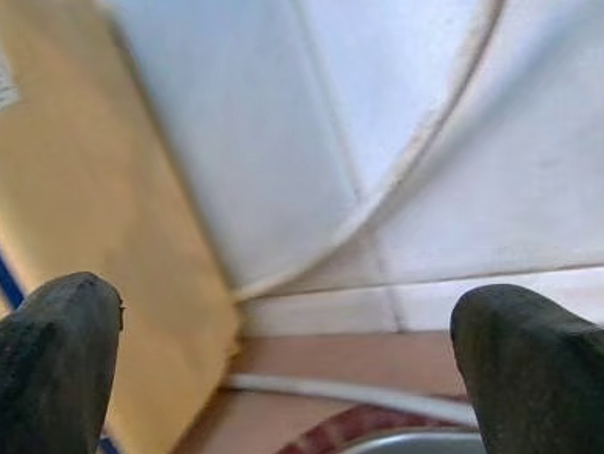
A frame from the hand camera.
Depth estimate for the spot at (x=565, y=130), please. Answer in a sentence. The spot at (x=565, y=130) has a depth from the camera of 33.4 cm.
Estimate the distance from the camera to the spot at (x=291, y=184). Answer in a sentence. The distance between the camera and the spot at (x=291, y=184) comes out to 41.5 cm.
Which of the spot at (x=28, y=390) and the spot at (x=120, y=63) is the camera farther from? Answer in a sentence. Between the spot at (x=28, y=390) and the spot at (x=120, y=63), the more distant from the lens is the spot at (x=120, y=63).
